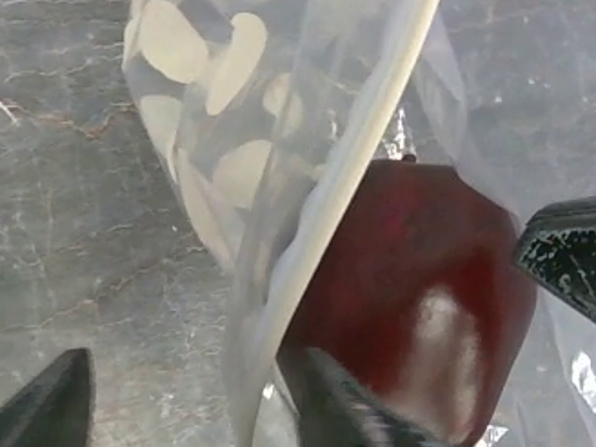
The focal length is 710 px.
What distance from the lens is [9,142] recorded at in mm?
262

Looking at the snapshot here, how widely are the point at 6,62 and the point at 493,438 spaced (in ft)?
0.971

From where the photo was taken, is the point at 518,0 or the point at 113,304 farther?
the point at 518,0

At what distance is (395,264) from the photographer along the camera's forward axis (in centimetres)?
19.1

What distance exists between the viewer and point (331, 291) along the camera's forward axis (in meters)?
0.188

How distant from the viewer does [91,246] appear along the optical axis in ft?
0.905

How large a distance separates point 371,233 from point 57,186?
13.7 centimetres

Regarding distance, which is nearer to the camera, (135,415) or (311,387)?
(311,387)

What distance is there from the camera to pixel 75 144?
275 mm

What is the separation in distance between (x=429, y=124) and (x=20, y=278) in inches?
8.32

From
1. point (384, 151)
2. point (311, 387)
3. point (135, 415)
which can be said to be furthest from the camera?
point (384, 151)

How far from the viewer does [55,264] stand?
268 millimetres

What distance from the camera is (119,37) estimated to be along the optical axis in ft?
0.942

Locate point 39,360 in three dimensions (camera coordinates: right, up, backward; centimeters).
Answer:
(-10.0, -5.3, -26.2)

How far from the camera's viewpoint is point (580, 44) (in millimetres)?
422

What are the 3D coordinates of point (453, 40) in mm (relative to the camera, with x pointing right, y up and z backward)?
(77, 91, -376)

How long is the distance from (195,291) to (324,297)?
0.395 feet

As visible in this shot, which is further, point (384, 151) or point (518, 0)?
point (518, 0)

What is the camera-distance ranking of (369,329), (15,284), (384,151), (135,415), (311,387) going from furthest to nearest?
(384,151), (135,415), (15,284), (369,329), (311,387)

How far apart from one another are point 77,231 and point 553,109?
26.9 cm

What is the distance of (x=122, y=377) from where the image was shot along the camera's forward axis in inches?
10.96

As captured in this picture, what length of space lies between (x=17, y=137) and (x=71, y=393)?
172 mm

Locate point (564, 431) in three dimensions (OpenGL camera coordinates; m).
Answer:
(0.144, -0.114, -0.401)
